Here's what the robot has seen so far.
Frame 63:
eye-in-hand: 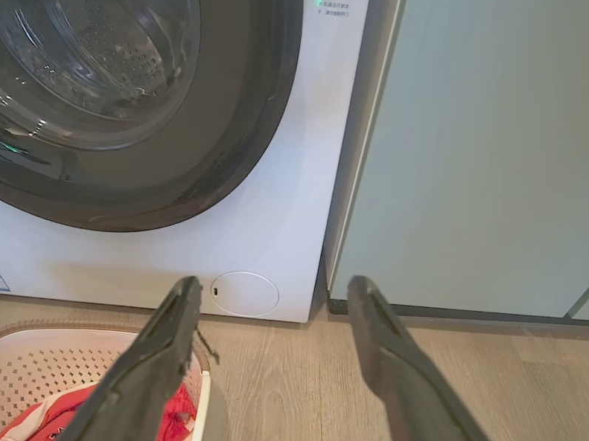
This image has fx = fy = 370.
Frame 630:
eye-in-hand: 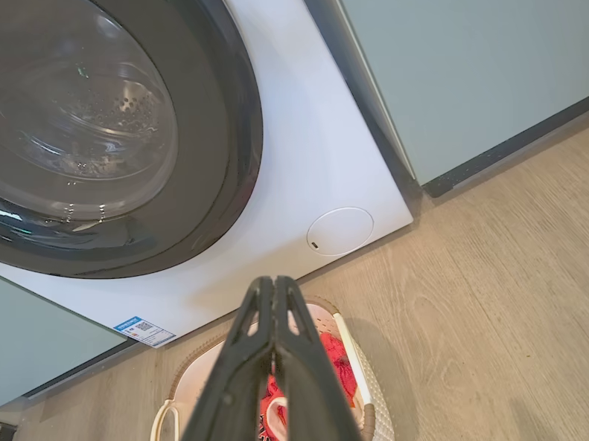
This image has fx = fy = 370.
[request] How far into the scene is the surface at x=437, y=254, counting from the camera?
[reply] ~60.8 cm
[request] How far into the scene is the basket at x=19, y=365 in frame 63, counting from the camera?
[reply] ~44.3 cm
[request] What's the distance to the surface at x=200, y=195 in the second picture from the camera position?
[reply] ~47.2 cm
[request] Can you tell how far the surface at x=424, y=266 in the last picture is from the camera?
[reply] ~60.9 cm
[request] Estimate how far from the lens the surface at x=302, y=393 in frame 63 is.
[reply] ~56.7 cm
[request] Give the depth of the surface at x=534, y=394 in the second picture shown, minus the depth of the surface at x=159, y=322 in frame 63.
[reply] 34.7 cm
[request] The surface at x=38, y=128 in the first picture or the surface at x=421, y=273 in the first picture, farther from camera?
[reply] the surface at x=421, y=273 in the first picture
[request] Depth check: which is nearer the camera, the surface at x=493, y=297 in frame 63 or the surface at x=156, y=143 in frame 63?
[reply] the surface at x=156, y=143 in frame 63
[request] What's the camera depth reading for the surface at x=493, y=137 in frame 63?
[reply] ~46.0 cm
